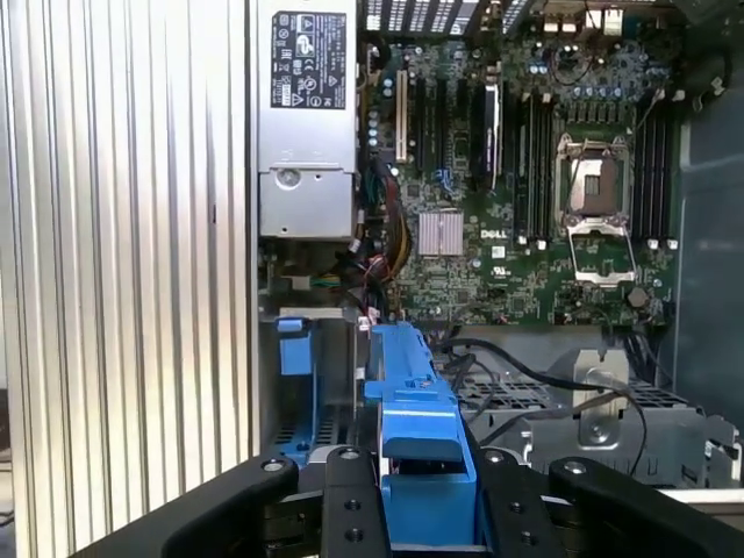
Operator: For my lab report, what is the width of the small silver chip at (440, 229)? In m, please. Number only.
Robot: 0.045
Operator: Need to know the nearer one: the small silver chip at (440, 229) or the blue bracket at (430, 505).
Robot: blue bracket
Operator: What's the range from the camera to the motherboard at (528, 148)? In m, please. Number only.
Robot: 0.466
